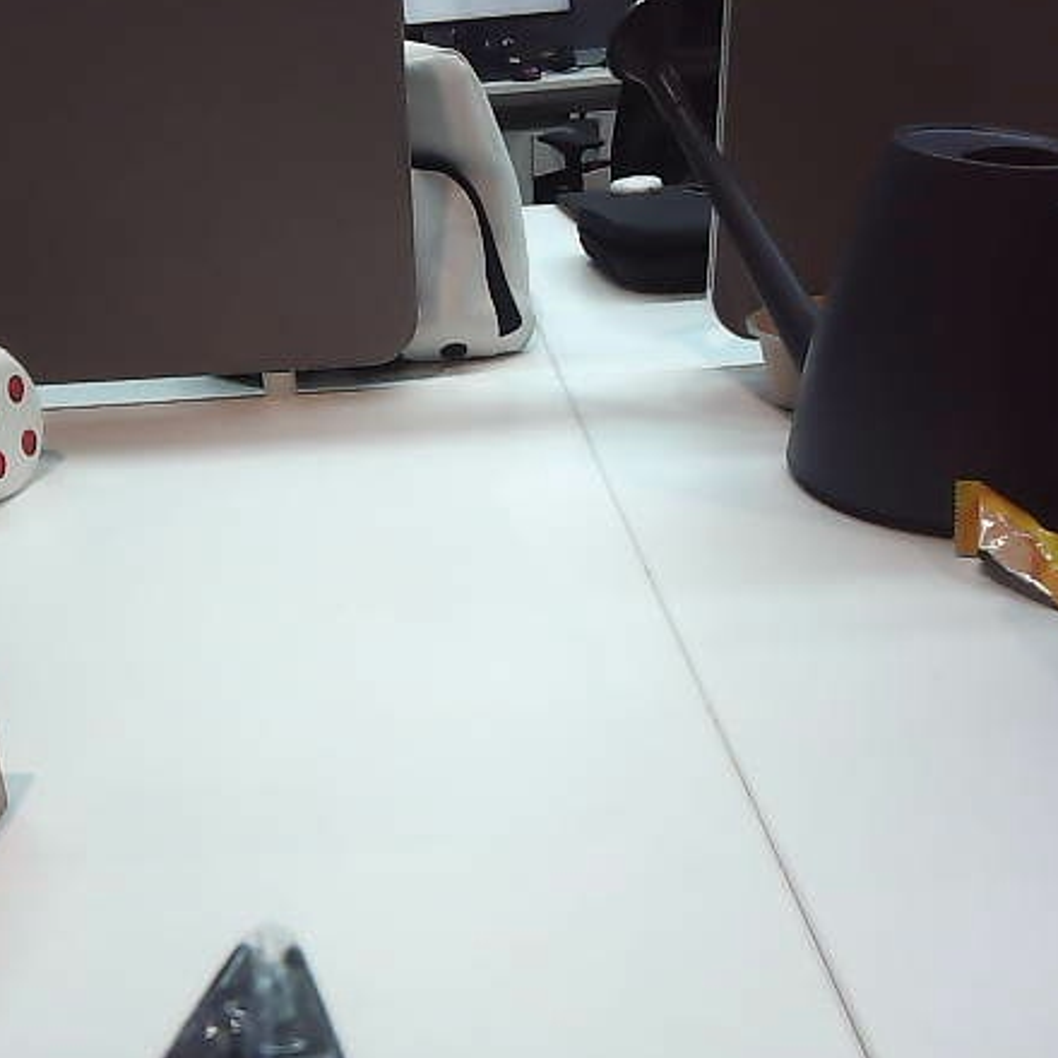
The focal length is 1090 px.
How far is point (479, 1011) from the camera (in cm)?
29.2
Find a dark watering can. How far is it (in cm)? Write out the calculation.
Location: (950, 359)
Edges: (788, 444), (906, 129)
Span in pixels = √((906 - 788)² + (444 - 129)²) = 336 px
True span ≈ 16.4 cm
Distance from the camera = focal length × true span / span in pixels = 1090 × 16.4 / 336 = 53.2 cm
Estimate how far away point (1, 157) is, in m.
0.69
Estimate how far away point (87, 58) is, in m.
0.66
